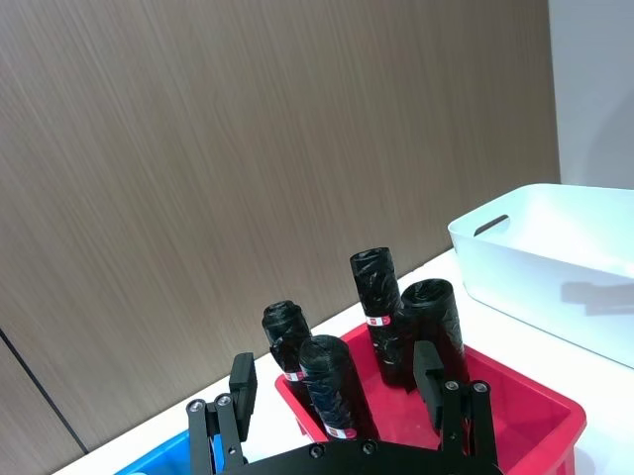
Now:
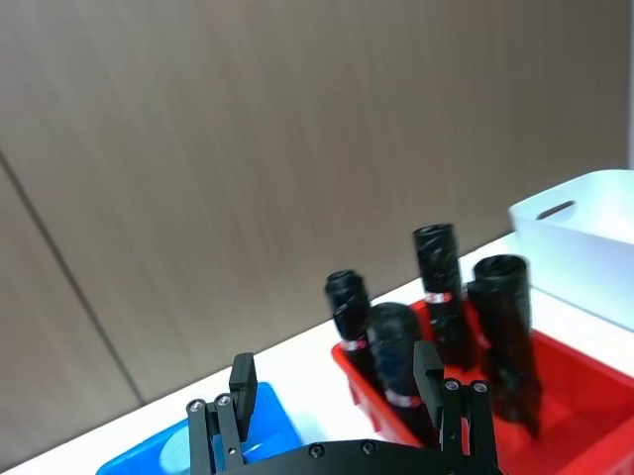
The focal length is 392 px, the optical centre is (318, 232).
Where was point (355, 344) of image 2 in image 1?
[296, 376]
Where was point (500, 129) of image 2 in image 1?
[438, 148]
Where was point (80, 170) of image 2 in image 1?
[4, 213]
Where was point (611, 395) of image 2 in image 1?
[537, 408]
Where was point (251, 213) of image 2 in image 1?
[193, 245]
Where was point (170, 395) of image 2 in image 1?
[117, 439]
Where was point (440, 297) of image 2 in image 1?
[379, 320]
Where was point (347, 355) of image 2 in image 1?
[290, 387]
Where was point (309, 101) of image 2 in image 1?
[247, 131]
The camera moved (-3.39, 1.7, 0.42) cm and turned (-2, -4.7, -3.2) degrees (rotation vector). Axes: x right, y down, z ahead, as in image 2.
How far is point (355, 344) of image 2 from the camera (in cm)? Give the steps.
Match in image 1: (296, 376)
Lens distortion: small
With the camera's turn undone = (296, 376) rotated by (2, 4.7, 3.2) degrees = (321, 360)
Disparity in x = 321 − 355 = -34 px
Pixels from centre = 321 − 318 = 3 px
Depth = (focal length × move right − pixels from centre × move ahead) / disparity = (392 × (-3.39) − 3 × 0.42) / (-34) = (-1328.88 − 1.26) / (-34) = -1330.14 / (-34) = 39.1 cm
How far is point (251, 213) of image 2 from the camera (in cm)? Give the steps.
Match in image 1: (193, 245)
Lens distortion: small
With the camera's turn undone = (193, 245) rotated by (2, 4.7, 3.2) degrees = (227, 225)
Disparity in x = 227 − 251 = -24 px
Pixels from centre = 227 − 318 = -91 px
Depth = (focal length × move right − pixels from centre × move ahead) / disparity = (392 × (-3.39) − (-91) × 0.42) / (-24) = (-1328.88 − (-38.22)) / (-24) = -1290.66 / (-24) = 53.8 cm
